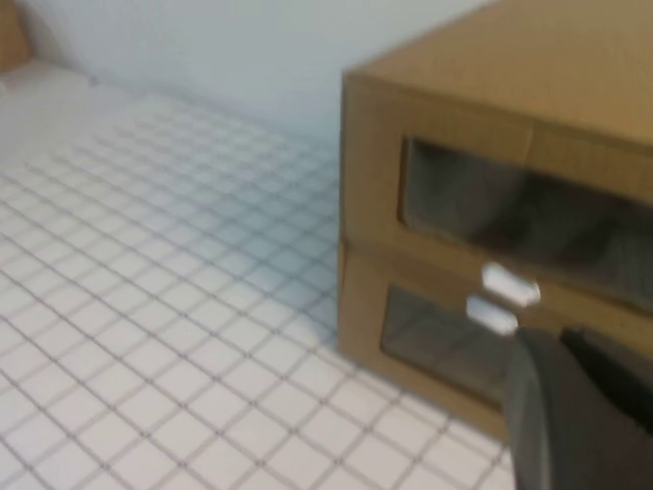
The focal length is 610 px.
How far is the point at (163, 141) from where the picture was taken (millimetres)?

It's 1009 millimetres away.

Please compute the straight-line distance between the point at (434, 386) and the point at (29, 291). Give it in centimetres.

Roughly 46 centimetres.

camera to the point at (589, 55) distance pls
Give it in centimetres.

Somewhere near 44 centimetres.

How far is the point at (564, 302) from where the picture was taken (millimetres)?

Around 400 millimetres.

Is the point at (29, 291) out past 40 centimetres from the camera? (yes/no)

yes

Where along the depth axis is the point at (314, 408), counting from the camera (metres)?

About 0.54 metres.

